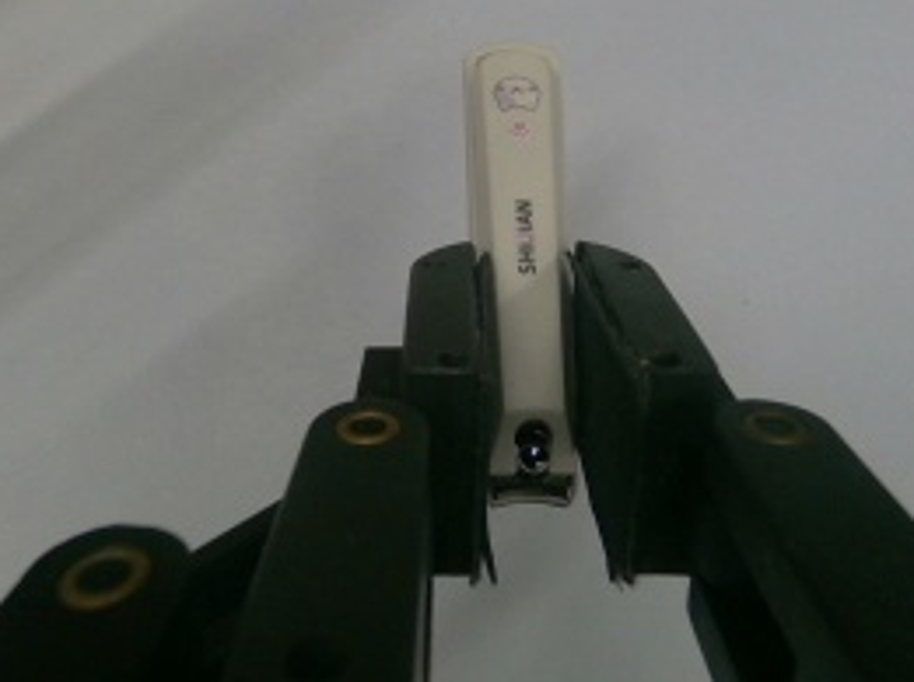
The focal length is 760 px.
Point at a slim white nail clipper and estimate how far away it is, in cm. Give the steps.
Pixel: (513, 117)
Endpoints: (510, 46), (530, 500)
Span in the image = √((530 − 510)² + (500 − 46)²) = 454 px
True span ≈ 5.9 cm
Distance from the camera = focal length × true span ÷ span in the image = 760 × 5.9 ÷ 454 = 9.9 cm
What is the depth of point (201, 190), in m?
0.167
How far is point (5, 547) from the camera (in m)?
0.138
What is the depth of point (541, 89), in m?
0.101
